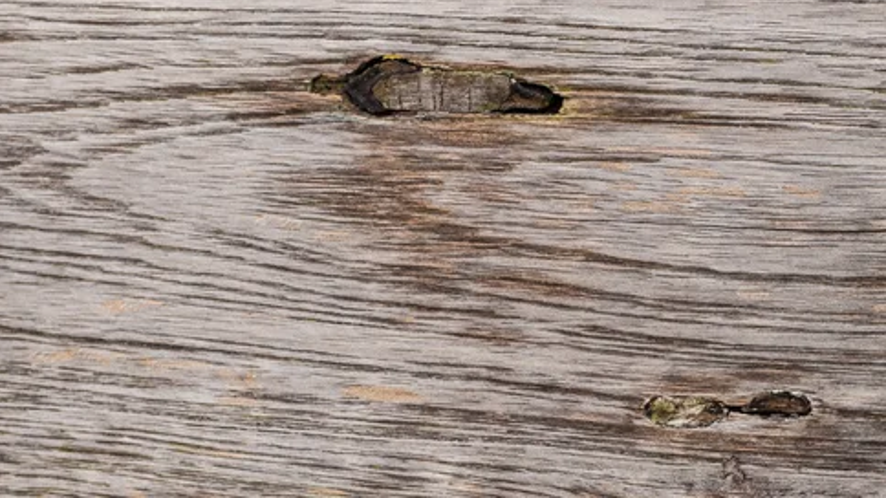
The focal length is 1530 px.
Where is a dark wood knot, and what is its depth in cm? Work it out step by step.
Location: (436, 90)
Edges: (310, 83), (561, 97)
Size in pixels = sqrt((561 - 310)^2 + (97 - 83)^2) = 251 px
Actual size: about 3.5 cm
Depth = focal length * actual size / size in pixels = 1530 * 3.5 / 251 = 21.3 cm
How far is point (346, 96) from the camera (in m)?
0.214
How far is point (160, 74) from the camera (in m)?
0.215
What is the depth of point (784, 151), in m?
0.211
